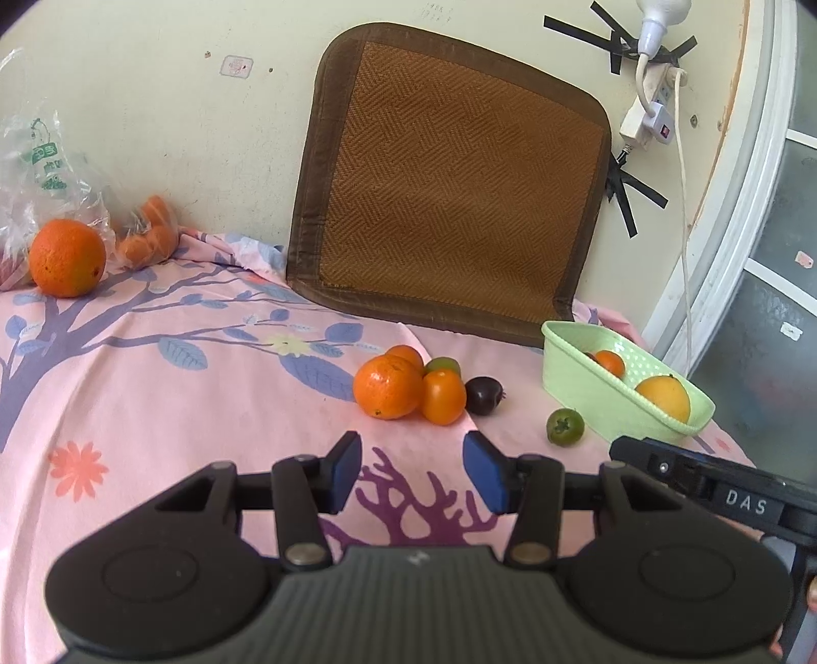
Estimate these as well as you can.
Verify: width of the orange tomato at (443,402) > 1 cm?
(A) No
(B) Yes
B
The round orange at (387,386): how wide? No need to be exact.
4 cm
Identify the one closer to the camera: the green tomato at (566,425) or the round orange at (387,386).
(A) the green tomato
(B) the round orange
B
